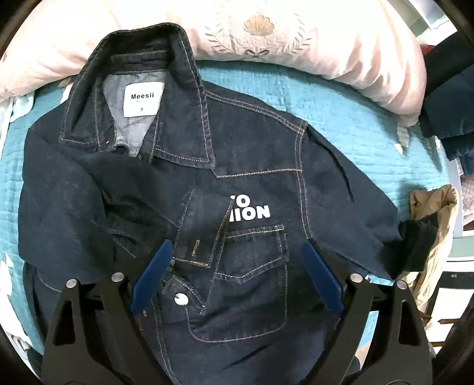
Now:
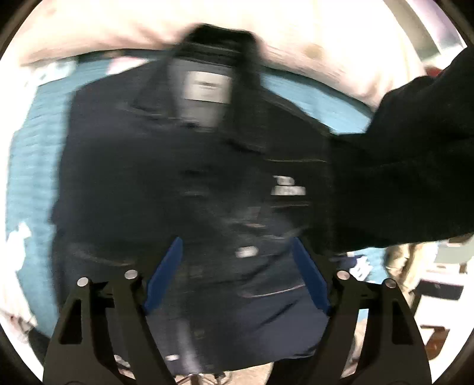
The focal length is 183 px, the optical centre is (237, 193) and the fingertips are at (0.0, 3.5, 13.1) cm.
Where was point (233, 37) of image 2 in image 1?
[158, 35]
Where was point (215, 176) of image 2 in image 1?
[145, 207]
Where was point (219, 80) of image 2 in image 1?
[156, 88]
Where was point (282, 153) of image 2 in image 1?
[236, 165]
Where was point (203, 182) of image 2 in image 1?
[127, 218]
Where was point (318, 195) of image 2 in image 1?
[286, 214]
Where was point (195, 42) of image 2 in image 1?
[122, 53]
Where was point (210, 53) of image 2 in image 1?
[141, 61]
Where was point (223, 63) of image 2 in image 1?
[157, 68]
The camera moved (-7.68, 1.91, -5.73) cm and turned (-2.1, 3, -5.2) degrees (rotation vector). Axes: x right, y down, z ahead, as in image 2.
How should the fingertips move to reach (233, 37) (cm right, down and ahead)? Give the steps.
Same point in image 1: (158, 35)
Lens distortion: too large to triangulate
Depth ~ 17.7 cm
Right of the camera ~ -0.5 cm
Down from the camera ~ -20.8 cm
From the fingertips = (right, down, depth) - fingertips = (-0.5, -20.8, 17.7) - (0.0, 3.5, 13.1) = (-0.5, -24.3, 4.6) cm
Between the fingers? no
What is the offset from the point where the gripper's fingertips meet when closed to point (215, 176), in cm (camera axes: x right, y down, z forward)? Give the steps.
Same point in image 1: (145, 207)
Lens distortion: small
Corrected for the turn = (145, 207) rotated by (2.1, -3, 5.2) degrees = (132, 192)
Disparity in x = 132 - 215 = -83 px
Pixels from centre = 132 - 237 = -105 px
Depth = (focal length * move right - pixels from centre * move ahead) / disparity = (183 * (-7.68) - (-105) * (-5.73)) / (-83) = (-1405.44 - 601.65) / (-83) = -2007.09 / (-83) = 24.2 cm
Right of the camera = (x - centre x) * depth / focal length = (215 - 237) * 24.2 / 183 = -2.9 cm
Down from the camera = (y - centre y) * depth / focal length = (176 - 193) * 24.2 / 183 = -2.2 cm
From the fingertips = (right, down, depth) - fingertips = (-2.9, -2.2, 24.2) - (0.0, 3.5, 13.1) = (-2.9, -5.7, 11.1) cm
Between the fingers? no
